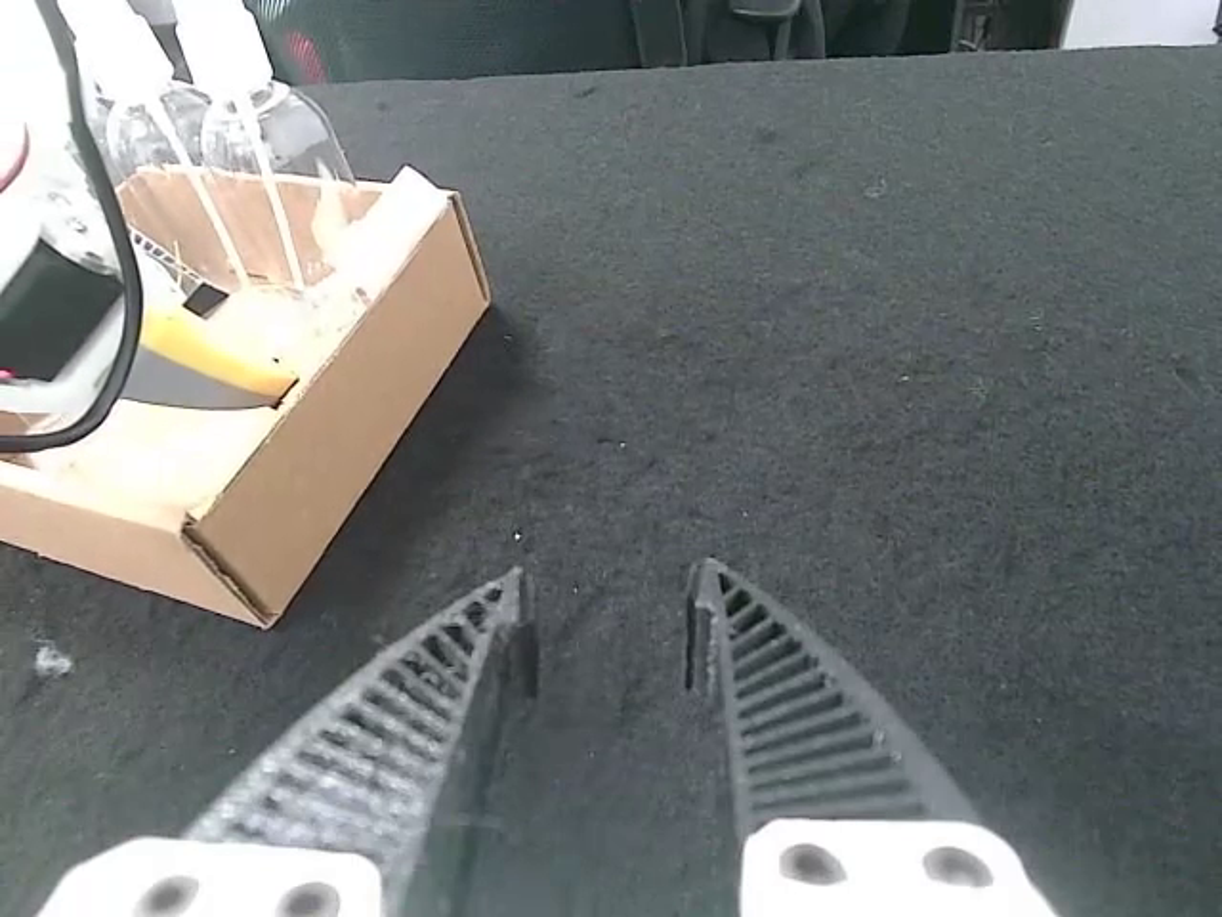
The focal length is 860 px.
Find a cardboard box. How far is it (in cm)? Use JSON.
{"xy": [291, 501], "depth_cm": 26.2}
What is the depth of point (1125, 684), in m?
0.201
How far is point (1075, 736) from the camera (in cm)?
20.2
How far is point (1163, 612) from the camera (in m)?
0.210
